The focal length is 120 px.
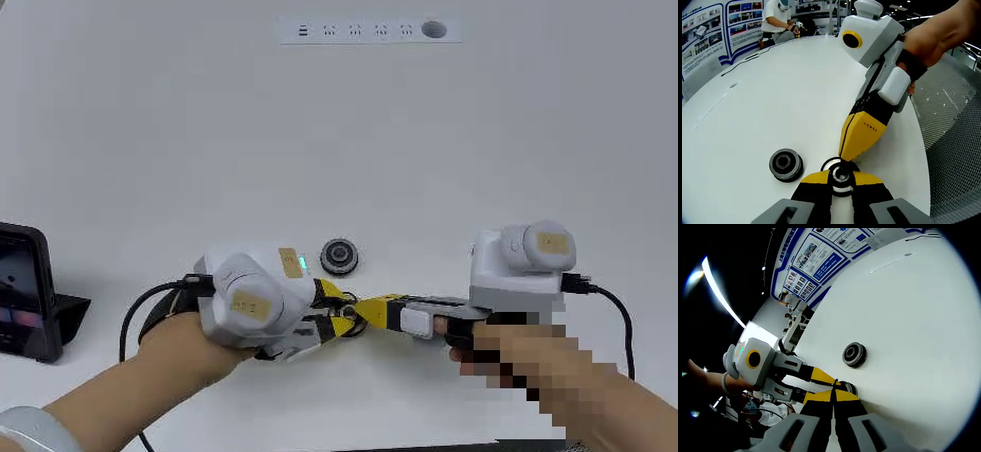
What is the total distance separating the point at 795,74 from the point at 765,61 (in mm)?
342

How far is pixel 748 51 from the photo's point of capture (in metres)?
1.769

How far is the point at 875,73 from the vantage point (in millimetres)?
136

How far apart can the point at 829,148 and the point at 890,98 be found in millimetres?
109

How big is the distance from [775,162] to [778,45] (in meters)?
1.225

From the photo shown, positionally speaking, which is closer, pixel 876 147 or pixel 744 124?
pixel 876 147

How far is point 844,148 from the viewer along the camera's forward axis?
10.4 cm

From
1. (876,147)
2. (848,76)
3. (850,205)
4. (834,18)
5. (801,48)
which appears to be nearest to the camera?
(850,205)

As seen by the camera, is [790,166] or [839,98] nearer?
[790,166]

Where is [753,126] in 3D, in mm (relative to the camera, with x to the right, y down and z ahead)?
(-149, 27, 197)

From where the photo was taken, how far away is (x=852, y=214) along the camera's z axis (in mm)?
94

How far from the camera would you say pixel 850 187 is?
10.6 centimetres

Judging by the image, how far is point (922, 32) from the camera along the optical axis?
0.097 m

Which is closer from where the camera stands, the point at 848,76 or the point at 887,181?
the point at 887,181

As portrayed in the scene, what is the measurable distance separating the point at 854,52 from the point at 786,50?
0.774m

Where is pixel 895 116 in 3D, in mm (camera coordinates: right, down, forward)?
(124, 7, 211)

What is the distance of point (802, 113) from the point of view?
22.3 cm

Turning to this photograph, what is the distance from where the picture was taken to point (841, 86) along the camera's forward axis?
0.296 metres

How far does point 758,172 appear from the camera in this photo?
132mm

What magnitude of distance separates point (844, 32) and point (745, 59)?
0.951 meters

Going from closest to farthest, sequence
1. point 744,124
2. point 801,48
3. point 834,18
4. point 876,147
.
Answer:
point 876,147 < point 744,124 < point 801,48 < point 834,18

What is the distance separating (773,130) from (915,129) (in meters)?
0.254

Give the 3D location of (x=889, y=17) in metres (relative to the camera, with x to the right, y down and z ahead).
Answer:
(0.064, -0.112, 0.097)
